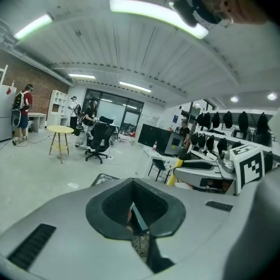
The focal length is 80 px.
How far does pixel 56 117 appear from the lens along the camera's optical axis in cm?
264.2

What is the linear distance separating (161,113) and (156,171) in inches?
136.13

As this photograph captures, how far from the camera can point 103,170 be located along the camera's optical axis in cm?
166.1

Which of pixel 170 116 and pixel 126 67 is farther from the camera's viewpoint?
pixel 170 116

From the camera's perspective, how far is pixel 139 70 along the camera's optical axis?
214.7 centimetres

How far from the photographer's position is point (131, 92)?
413.1cm

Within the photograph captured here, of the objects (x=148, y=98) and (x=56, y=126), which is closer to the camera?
(x=56, y=126)

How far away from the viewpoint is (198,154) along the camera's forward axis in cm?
141.2

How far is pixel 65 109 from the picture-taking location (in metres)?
3.419

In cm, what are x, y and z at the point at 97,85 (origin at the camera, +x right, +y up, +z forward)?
(-227.4, 296.6, 365.3)

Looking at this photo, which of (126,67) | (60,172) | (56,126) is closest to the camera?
(60,172)

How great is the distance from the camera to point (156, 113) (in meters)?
4.644

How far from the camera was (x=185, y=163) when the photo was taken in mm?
199

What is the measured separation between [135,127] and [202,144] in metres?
3.699

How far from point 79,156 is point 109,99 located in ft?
11.743

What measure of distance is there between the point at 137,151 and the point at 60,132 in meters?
2.922

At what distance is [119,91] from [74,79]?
2.627 m

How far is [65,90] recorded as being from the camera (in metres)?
3.056

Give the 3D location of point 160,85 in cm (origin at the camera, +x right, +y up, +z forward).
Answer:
(73.6, 185.6, 252.3)

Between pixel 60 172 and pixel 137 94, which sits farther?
pixel 137 94

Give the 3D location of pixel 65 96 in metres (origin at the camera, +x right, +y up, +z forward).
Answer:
(-3.911, 2.355, 3.059)

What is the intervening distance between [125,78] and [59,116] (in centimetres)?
357.7

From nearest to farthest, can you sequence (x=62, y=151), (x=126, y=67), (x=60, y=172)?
(x=60, y=172) → (x=62, y=151) → (x=126, y=67)
